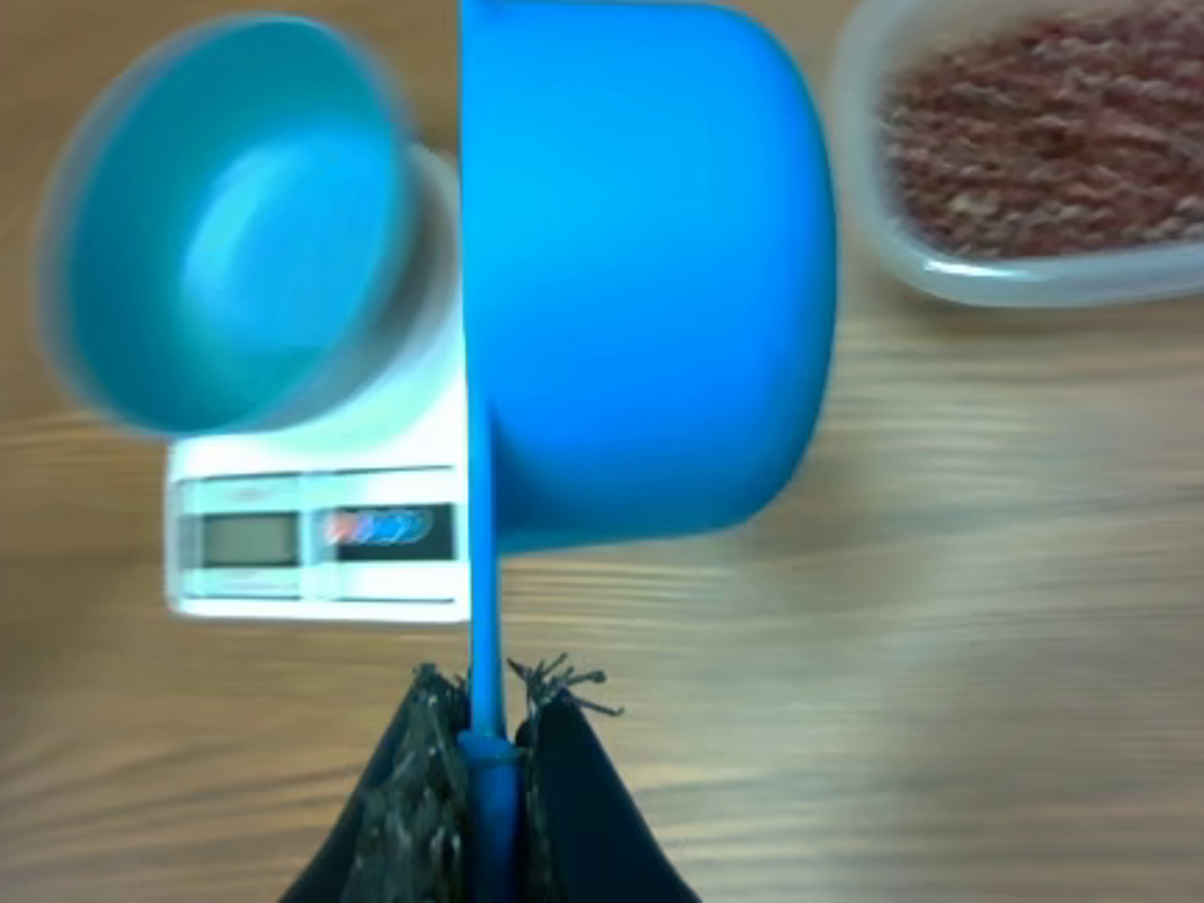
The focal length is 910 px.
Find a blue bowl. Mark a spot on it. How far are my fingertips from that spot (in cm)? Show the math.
Where the fingertips would meet: pixel (514, 730), depth ≈ 9.5 cm
Blue bowl: pixel (229, 202), depth ≈ 41.4 cm
Forward = object depth - fingertip depth = 41.4 - 9.5 = 31.9 cm
Right of the fingertips ≈ -13.1 cm
Down from the fingertips ≈ -12.5 cm
Straight-line distance = sqrt(forward^2 + right^2 + down^2) = sqrt(31.9^2 + (-13.1)^2 + (-12.5)^2) = 36.7 cm
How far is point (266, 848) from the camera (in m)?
0.385
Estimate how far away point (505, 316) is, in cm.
9.8
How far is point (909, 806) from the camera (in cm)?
30.1
